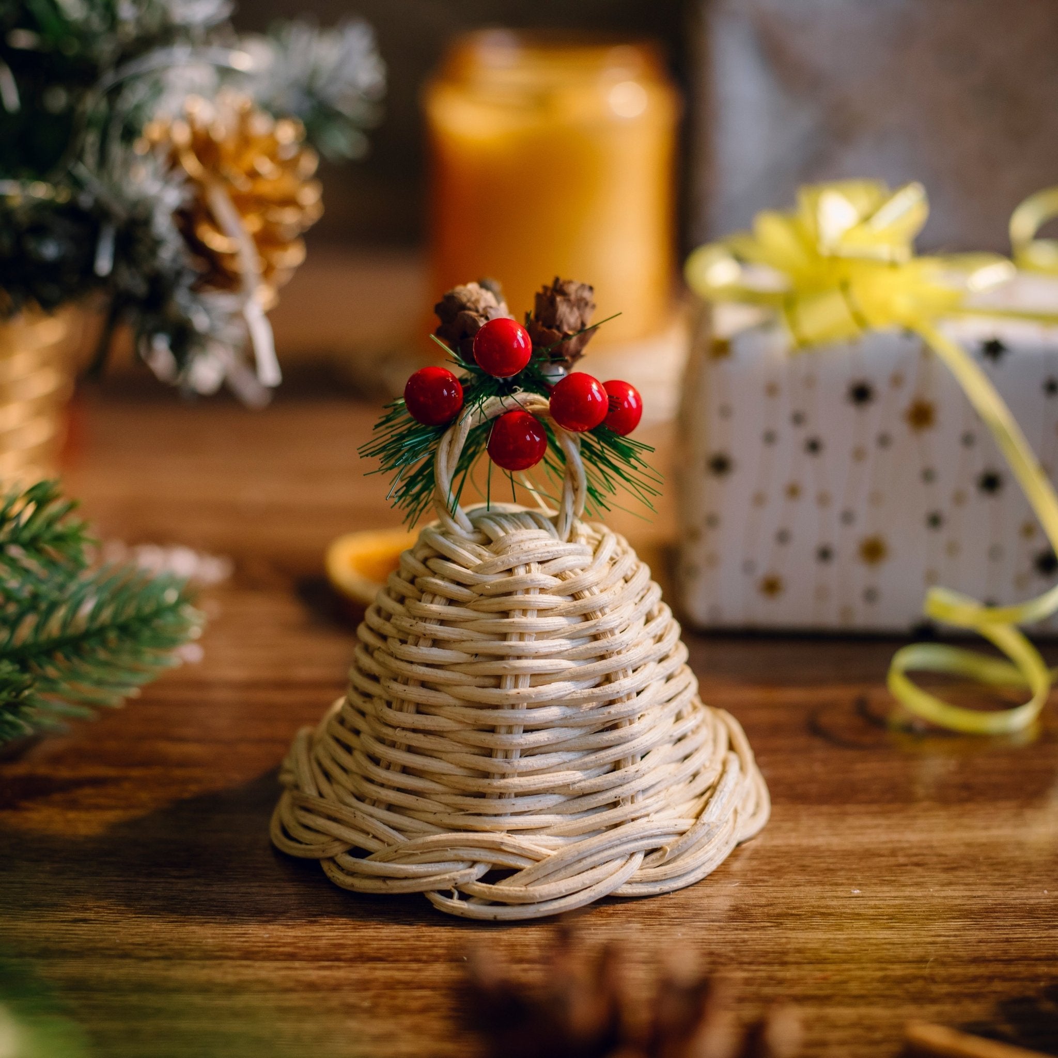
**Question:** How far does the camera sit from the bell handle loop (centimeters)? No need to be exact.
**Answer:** 37 cm.

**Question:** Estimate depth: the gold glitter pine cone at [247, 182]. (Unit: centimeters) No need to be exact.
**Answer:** 48 cm.

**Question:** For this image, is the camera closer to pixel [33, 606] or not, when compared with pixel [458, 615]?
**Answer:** No.

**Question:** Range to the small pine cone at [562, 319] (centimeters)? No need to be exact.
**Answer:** 37 cm.

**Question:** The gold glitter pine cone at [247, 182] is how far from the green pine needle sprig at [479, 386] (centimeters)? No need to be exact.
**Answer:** 14 cm.

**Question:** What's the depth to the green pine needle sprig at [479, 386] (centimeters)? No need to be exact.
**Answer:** 37 cm.

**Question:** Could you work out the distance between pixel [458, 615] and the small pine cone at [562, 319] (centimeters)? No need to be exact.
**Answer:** 7 cm.

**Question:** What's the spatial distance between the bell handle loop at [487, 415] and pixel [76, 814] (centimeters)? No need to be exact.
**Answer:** 13 cm.

